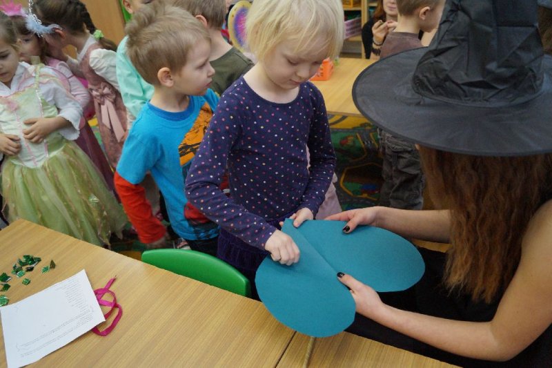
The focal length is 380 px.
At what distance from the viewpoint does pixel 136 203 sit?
1.46 m

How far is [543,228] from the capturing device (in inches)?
27.9

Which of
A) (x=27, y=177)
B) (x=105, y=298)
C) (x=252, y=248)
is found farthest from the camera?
(x=27, y=177)

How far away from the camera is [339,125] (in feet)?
11.7

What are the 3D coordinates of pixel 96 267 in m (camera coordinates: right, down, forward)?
(-0.53, 0.25, 1.11)

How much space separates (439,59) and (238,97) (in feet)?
1.62

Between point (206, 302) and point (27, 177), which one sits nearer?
point (206, 302)

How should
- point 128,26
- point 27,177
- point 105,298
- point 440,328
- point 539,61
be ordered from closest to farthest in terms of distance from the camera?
point 539,61, point 440,328, point 105,298, point 128,26, point 27,177

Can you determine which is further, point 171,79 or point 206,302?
point 171,79

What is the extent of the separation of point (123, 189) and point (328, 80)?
1.73 meters

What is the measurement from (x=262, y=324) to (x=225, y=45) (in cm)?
136

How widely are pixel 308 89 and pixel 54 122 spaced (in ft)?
4.40

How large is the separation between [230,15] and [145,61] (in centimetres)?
126

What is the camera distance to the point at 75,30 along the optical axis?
2.13 metres

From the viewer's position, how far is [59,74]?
2.03 meters

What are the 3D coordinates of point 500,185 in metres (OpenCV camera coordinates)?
(0.43, 0.00, 0.72)

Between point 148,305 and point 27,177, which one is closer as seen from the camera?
point 148,305

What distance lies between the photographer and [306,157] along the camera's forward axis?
3.80 feet

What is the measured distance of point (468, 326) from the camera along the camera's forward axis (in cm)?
83

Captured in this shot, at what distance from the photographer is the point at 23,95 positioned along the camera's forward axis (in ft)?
5.72

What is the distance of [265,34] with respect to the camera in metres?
0.87

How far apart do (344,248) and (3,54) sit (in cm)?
167

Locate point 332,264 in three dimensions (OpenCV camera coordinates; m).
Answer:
(0.13, 0.19, 0.88)
